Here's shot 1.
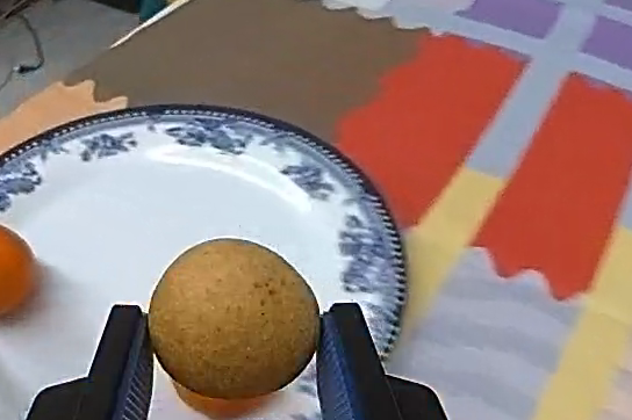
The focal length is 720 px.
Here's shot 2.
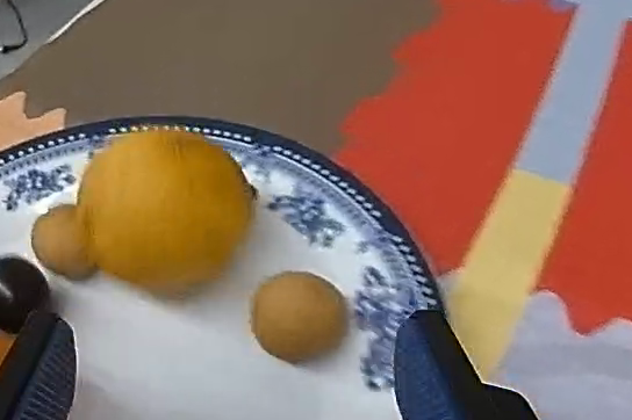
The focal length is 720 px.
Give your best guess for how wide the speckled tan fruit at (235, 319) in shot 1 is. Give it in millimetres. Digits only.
27
